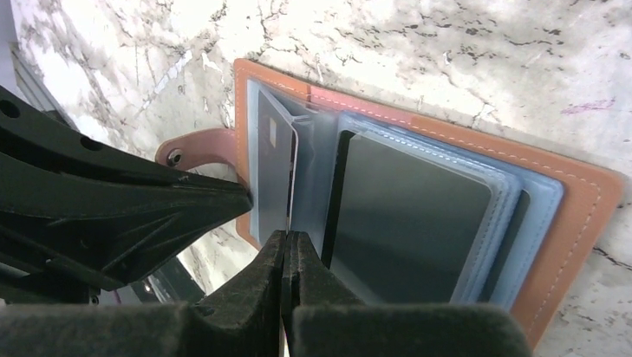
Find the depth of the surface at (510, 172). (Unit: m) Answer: Approx. 0.109 m
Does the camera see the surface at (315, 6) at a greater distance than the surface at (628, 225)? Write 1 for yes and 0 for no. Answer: 1
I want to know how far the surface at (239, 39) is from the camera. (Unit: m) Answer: Approx. 0.189 m
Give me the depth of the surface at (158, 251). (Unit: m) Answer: Approx. 0.194 m
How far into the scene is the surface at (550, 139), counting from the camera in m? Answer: Approx. 0.106 m
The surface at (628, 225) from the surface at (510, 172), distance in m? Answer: Approx. 0.031 m
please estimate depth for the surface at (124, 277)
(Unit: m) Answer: Approx. 0.188 m
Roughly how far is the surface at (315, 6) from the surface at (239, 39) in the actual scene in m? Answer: Approx. 0.053 m
